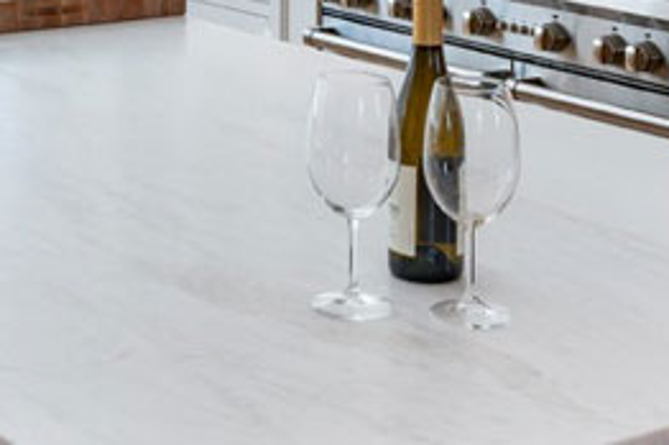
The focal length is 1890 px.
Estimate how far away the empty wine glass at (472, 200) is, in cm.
163.4
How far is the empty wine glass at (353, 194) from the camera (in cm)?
163.2
